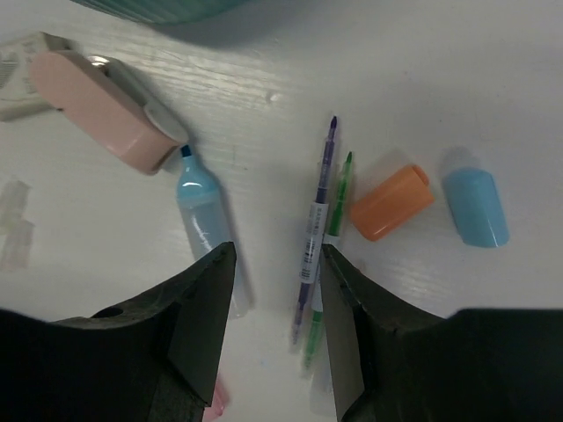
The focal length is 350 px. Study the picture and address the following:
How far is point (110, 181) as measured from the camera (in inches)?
7.71

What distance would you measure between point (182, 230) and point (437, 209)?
14.5 centimetres

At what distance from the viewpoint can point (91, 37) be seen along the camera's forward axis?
17.5 centimetres

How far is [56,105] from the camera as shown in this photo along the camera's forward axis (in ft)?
0.485

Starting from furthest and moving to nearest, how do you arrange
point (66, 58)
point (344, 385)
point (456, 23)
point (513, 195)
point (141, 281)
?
point (141, 281) → point (513, 195) → point (456, 23) → point (66, 58) → point (344, 385)

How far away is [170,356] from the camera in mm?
73

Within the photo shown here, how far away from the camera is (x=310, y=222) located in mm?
194

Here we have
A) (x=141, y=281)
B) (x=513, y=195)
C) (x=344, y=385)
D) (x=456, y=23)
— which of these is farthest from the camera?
(x=141, y=281)

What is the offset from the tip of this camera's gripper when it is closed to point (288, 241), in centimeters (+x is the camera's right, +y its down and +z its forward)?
(0.6, 0.0, 5.0)

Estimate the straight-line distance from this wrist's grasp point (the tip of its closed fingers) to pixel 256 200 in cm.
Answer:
5.2

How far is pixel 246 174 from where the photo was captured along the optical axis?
0.623 ft

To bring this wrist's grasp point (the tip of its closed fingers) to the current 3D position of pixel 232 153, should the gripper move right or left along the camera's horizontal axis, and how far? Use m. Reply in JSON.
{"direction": "left", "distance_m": 0.025}

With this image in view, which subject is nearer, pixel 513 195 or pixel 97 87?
pixel 97 87

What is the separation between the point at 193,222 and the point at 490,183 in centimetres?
15.2

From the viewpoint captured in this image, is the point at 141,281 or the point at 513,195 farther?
the point at 141,281

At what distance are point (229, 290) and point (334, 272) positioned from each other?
50mm

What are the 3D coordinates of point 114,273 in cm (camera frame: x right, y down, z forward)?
(-10.8, 4.1, 21.3)

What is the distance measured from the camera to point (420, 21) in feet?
0.539

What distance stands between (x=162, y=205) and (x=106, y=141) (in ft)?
0.170

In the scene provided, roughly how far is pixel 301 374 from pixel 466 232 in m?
0.136

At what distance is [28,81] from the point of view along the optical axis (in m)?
0.167

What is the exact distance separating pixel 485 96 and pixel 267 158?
4.52 inches

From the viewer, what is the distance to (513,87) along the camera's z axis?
0.556 feet

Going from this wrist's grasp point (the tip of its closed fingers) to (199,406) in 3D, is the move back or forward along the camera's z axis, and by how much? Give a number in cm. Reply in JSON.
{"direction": "back", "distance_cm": 5.2}

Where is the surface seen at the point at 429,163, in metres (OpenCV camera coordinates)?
(0.074, -0.024, 0.182)

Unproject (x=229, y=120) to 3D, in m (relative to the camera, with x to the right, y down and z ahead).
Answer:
(-0.032, -0.047, 0.182)

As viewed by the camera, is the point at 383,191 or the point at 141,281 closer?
the point at 383,191
